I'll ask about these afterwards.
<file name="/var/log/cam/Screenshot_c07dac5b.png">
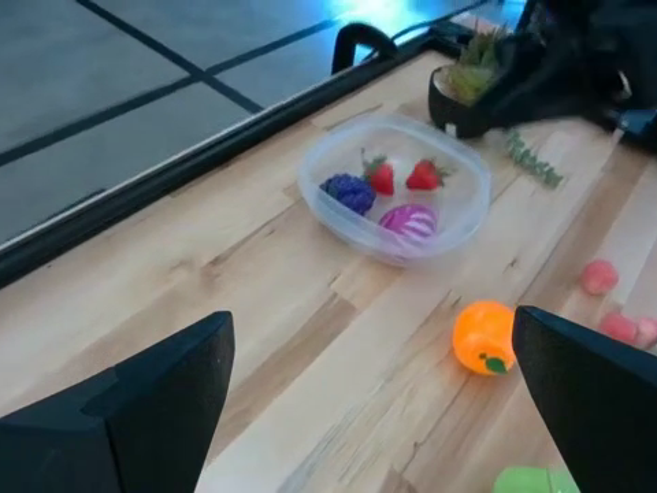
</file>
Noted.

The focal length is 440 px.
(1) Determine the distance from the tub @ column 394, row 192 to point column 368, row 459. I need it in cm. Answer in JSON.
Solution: {"estimate_cm": 27.2}
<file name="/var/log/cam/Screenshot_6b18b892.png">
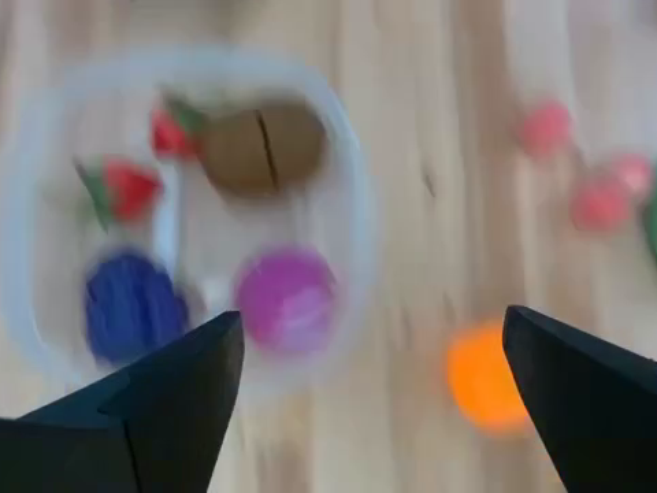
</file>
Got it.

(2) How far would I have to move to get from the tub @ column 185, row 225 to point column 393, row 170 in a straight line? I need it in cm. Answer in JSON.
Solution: {"estimate_cm": 12.7}
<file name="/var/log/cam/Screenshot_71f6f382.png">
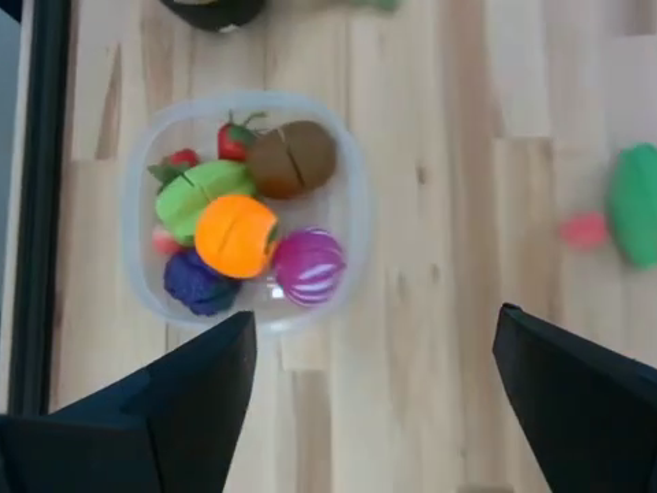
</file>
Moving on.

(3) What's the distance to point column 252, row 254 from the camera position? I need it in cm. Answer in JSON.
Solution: {"estimate_cm": 27.9}
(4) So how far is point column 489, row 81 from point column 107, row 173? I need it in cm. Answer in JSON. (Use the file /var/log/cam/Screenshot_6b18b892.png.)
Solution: {"estimate_cm": 23.5}
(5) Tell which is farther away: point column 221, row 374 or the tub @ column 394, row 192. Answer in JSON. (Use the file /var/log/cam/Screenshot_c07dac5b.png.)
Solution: {"estimate": "tub @ column 394, row 192"}
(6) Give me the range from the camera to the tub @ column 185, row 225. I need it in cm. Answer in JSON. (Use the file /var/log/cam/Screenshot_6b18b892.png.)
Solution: {"estimate_cm": 25.1}
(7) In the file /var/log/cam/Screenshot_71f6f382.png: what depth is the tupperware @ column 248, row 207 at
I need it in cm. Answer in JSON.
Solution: {"estimate_cm": 28.0}
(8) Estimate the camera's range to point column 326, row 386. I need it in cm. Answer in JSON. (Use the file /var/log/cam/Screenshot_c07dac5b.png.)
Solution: {"estimate_cm": 33.1}
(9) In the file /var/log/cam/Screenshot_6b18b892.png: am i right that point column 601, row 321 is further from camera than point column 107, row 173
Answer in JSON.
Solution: {"estimate": true}
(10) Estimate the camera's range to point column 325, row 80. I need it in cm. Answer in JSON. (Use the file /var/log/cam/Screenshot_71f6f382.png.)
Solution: {"estimate_cm": 36.5}
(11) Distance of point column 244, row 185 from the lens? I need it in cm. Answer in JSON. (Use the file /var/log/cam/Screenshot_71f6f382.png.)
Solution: {"estimate_cm": 32.2}
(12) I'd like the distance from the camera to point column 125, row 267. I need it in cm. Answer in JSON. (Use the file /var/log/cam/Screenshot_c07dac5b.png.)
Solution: {"estimate_cm": 38.3}
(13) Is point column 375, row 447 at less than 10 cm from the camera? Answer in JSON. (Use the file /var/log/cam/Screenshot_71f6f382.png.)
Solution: {"estimate": false}
